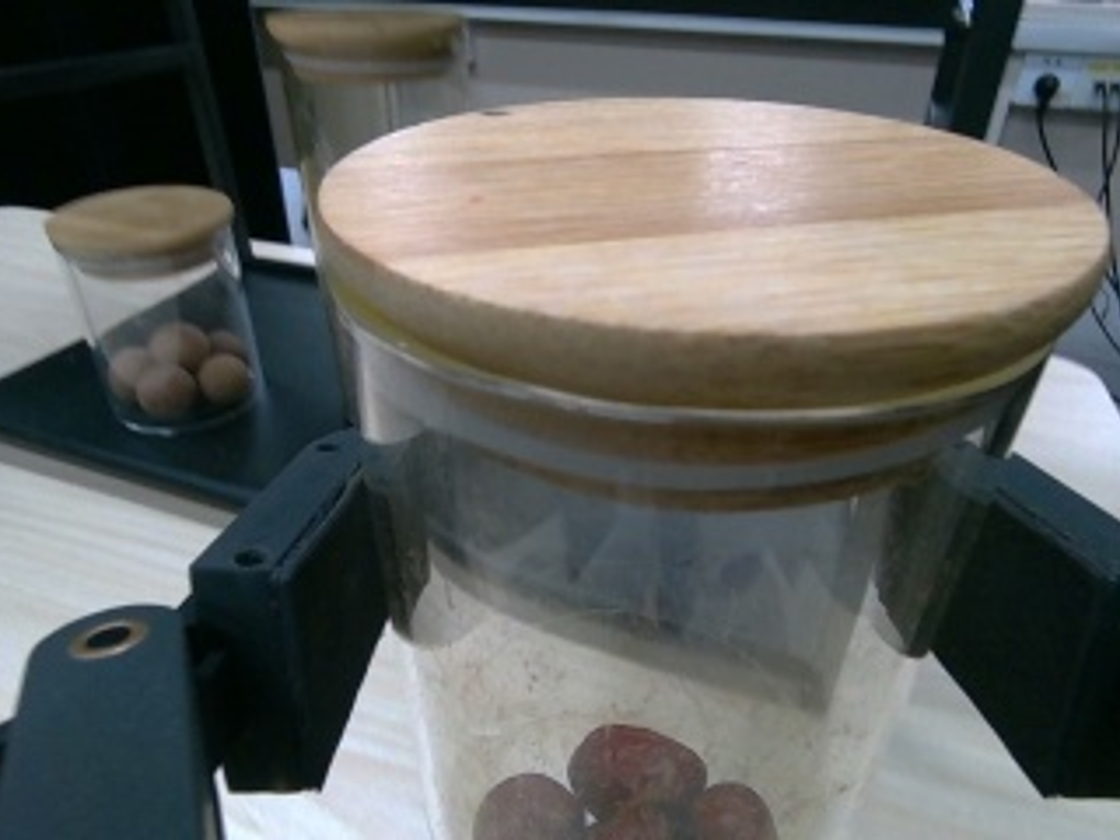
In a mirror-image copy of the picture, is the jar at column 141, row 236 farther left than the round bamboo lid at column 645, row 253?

no

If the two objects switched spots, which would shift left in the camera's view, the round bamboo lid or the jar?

the round bamboo lid

